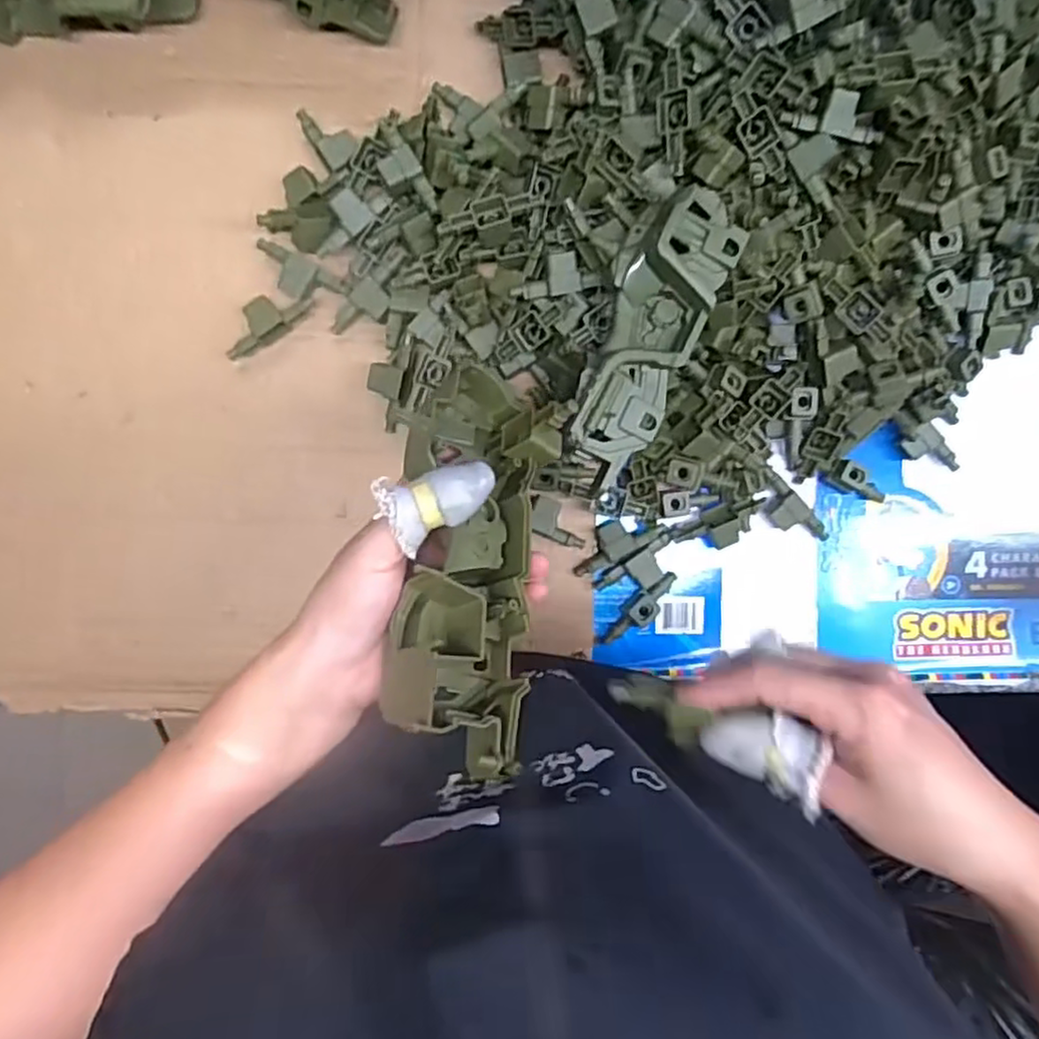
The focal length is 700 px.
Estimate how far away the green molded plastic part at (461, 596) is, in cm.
31.7
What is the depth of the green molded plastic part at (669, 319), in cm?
41.1
